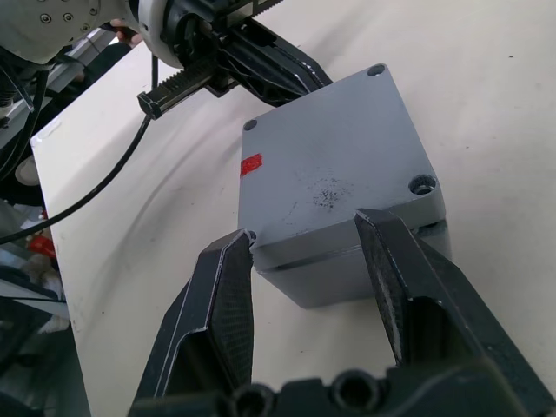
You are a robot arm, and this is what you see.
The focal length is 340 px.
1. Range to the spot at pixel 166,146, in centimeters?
27.5 cm.
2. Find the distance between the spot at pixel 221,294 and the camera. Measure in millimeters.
70 mm.
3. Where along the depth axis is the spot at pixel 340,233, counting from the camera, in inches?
4.0 in.
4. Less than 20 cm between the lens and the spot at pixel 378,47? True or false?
False.
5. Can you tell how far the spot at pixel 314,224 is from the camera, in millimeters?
102 mm.
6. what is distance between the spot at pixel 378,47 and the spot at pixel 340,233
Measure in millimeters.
186 mm.
